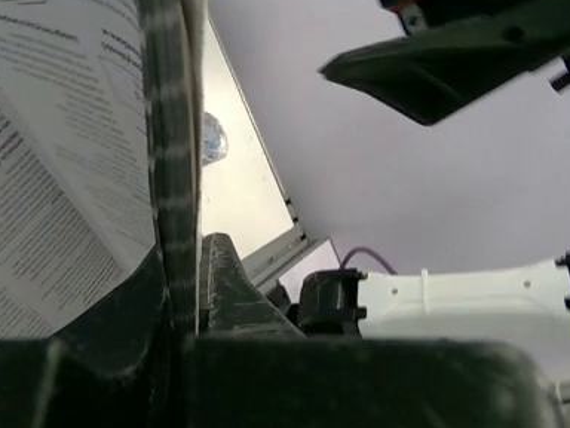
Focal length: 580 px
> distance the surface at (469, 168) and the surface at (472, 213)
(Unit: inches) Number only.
2.5
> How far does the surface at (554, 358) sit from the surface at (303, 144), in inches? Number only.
17.7
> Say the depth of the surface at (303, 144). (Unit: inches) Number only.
35.7
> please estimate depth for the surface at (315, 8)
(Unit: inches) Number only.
33.4
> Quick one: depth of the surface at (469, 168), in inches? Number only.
32.8
